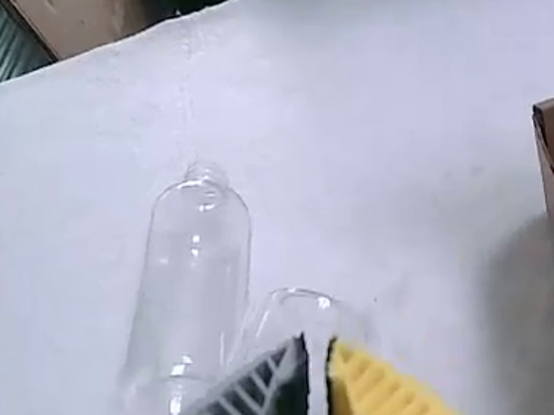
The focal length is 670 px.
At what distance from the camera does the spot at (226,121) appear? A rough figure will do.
37 centimeters.
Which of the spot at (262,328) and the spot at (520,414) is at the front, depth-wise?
The spot at (520,414).
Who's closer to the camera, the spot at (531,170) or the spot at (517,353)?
The spot at (517,353).
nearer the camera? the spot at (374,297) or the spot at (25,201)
The spot at (374,297).
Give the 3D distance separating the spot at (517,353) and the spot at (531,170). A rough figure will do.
9 centimeters.
